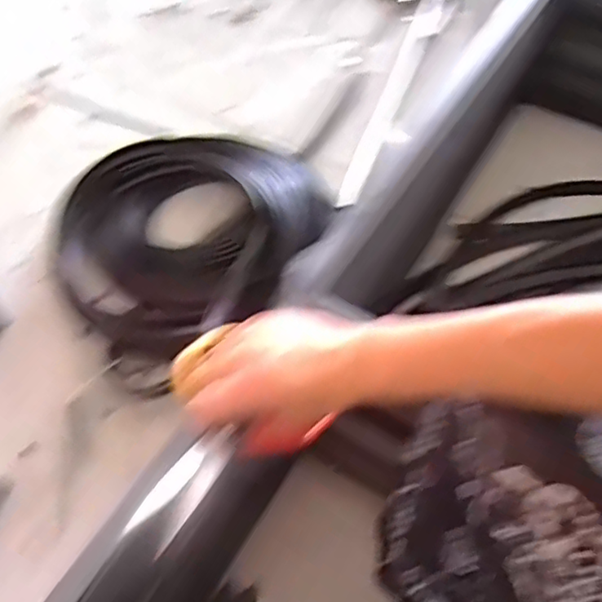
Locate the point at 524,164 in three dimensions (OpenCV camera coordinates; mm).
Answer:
(541, -331, 1523)

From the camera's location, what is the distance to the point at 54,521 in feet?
2.87

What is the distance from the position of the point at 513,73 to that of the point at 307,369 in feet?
2.79

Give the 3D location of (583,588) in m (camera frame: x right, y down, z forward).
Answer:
(0.178, 0.181, 0.395)

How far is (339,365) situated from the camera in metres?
0.42

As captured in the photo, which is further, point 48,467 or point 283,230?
point 283,230

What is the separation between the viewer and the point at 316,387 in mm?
423

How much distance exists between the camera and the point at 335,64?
61.94 inches

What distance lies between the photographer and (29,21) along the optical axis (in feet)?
6.72

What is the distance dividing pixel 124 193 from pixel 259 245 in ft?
0.93

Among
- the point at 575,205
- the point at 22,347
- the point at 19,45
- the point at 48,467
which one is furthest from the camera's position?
the point at 19,45

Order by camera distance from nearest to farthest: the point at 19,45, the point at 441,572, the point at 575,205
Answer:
the point at 441,572, the point at 575,205, the point at 19,45

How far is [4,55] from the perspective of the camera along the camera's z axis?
2.04 m

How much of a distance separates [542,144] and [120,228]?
3.239ft

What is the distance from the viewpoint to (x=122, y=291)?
1.11 meters

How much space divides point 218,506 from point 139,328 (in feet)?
1.05

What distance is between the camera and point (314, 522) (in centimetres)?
85.6

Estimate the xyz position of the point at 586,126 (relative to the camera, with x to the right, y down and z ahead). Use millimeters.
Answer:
(638, -392, 1406)

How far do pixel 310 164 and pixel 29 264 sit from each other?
580mm

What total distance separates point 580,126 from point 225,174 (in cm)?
80.7

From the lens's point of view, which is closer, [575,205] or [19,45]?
[575,205]

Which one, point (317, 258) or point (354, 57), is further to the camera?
point (354, 57)

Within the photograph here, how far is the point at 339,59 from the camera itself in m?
1.58
